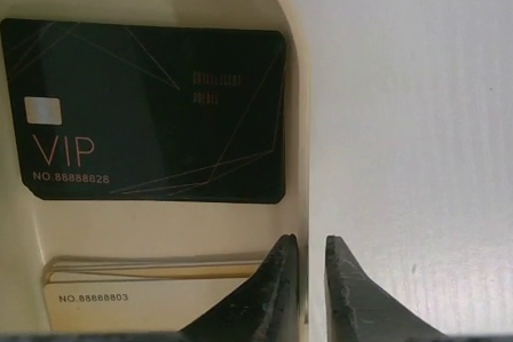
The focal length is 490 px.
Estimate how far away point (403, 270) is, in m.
0.187
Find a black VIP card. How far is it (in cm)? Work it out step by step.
Pixel: (147, 104)
Edge pixels: (11, 108), (283, 113)
Apparent span = sqrt((283 - 11)^2 + (113 - 108)^2) = 272 px
True span ≈ 8.9 cm
Depth = focal length * true span / apparent span = 490 * 8.9 / 272 = 16.0 cm
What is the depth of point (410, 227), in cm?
18.1
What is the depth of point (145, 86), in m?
0.159
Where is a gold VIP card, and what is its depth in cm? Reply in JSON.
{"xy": [112, 295], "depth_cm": 18.3}
